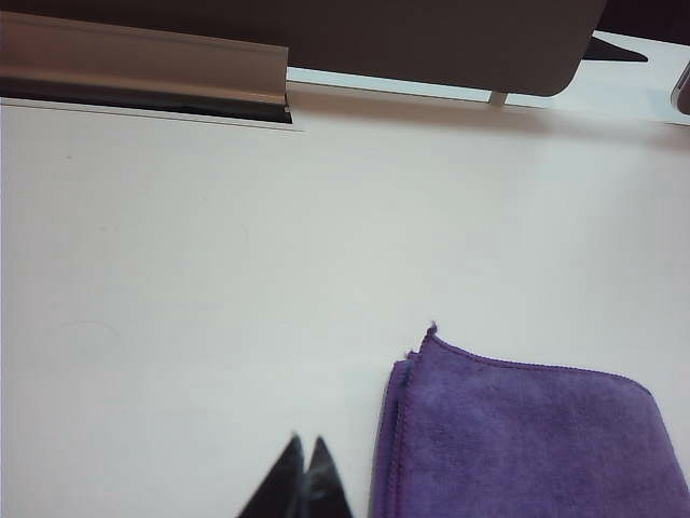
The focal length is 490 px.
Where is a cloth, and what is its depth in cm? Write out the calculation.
Pixel: (518, 442)
Edges: (381, 421), (662, 421)
Apparent size = 662 − 381 = 281 px
Actual size ≈ 15.0 cm
Depth = focal length × actual size ÷ apparent size = 490 × 15.0 ÷ 281 = 26.2 cm
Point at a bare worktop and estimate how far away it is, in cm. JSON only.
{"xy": [270, 248], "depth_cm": 35.9}
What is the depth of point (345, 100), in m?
0.630
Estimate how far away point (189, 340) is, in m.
0.278
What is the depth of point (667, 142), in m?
0.715
